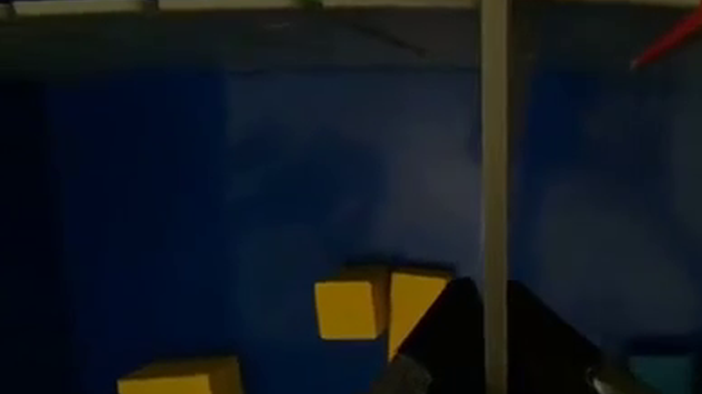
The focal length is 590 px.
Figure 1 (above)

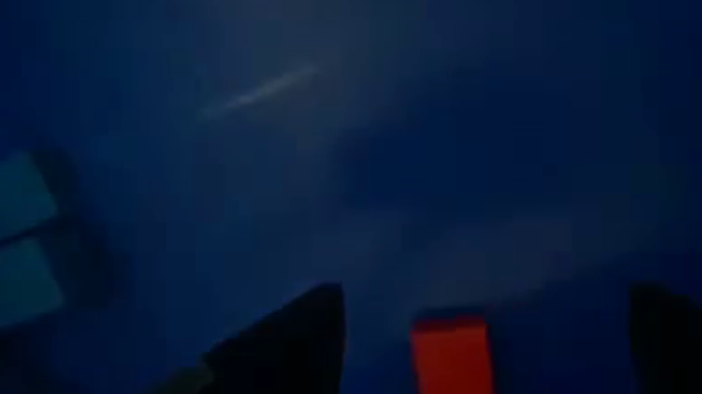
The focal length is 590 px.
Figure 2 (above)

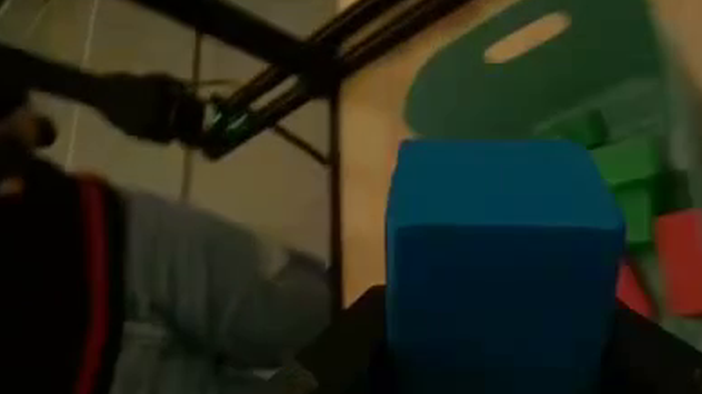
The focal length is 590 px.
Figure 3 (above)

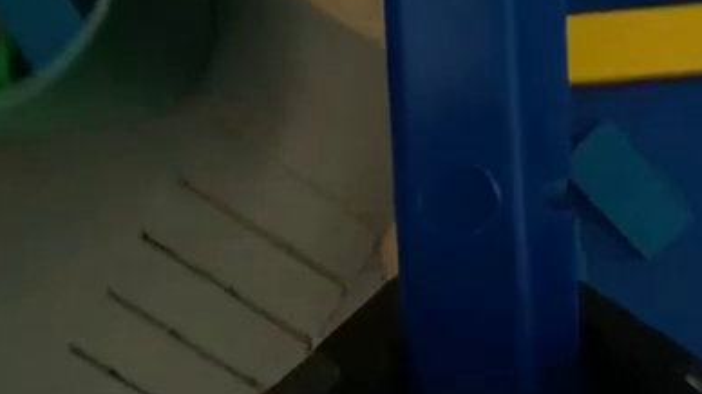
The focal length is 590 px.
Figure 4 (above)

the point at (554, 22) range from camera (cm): 8.0
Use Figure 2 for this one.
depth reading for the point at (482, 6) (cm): 22.7
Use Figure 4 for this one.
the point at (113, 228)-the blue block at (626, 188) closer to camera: blue block at (626, 188)
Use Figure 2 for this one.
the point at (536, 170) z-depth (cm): 23.1
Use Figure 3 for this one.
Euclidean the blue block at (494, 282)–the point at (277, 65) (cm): 62.2
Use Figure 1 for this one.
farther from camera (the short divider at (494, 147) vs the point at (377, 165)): point at (377, 165)
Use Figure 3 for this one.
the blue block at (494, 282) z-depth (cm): 7.4
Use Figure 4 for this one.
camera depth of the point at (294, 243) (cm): 29.6
